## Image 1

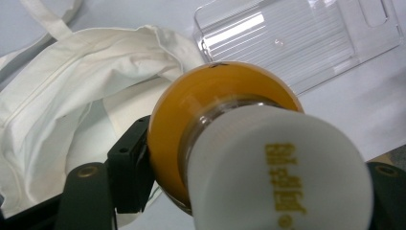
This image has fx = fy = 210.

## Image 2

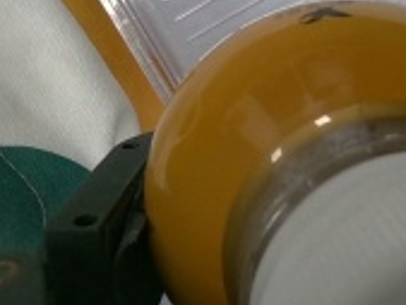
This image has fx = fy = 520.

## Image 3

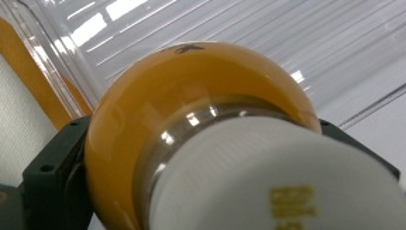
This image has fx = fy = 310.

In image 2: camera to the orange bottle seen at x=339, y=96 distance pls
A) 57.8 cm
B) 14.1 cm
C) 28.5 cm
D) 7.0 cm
D
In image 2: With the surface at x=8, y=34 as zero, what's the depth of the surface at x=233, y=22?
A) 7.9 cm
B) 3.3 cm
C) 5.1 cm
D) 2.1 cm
A
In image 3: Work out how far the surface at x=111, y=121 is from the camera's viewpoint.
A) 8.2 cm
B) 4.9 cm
A
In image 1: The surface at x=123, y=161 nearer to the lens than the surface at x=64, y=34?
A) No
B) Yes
B
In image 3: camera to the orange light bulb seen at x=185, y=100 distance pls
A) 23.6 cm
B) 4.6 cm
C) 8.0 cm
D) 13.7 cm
C
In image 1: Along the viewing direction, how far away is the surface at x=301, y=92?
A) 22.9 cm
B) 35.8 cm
B
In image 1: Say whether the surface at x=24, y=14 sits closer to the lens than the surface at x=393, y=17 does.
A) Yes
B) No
A
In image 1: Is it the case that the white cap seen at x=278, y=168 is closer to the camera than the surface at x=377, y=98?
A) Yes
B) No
A
